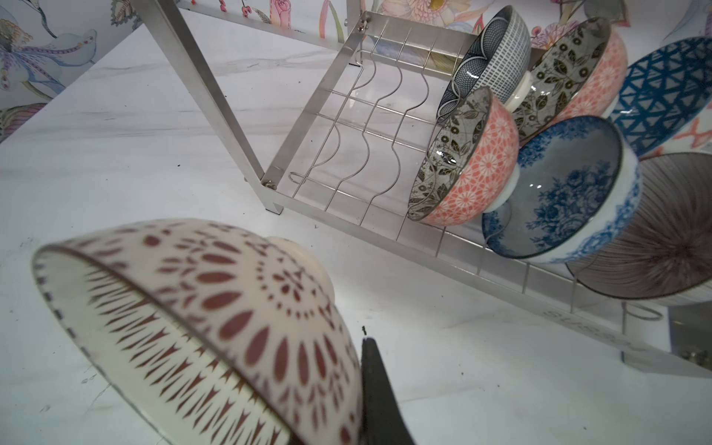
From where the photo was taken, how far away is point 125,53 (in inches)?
17.45

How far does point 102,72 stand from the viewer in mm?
425

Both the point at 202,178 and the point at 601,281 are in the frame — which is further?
the point at 202,178

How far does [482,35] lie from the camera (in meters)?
0.29

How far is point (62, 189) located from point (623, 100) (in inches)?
27.09

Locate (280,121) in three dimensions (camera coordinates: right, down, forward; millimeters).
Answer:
(-96, -122, 363)

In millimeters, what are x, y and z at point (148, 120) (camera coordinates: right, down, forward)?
(-299, -127, 375)

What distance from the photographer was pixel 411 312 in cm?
24.9

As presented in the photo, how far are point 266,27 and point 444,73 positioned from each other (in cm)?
35.4

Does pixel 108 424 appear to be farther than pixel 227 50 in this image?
No

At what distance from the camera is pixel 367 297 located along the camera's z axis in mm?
256

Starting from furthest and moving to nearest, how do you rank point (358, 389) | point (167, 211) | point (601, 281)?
point (167, 211) → point (601, 281) → point (358, 389)

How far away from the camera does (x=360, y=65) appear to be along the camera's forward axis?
1.293ft

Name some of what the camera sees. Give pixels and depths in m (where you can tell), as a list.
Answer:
- blue floral bowl [558, 193]: 0.233 m
- wavy wires [366, 134]

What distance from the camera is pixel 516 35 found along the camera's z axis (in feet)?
0.71

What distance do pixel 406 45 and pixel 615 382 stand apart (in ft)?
1.37

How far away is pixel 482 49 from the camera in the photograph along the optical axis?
0.965ft

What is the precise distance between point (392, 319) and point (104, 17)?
705 millimetres
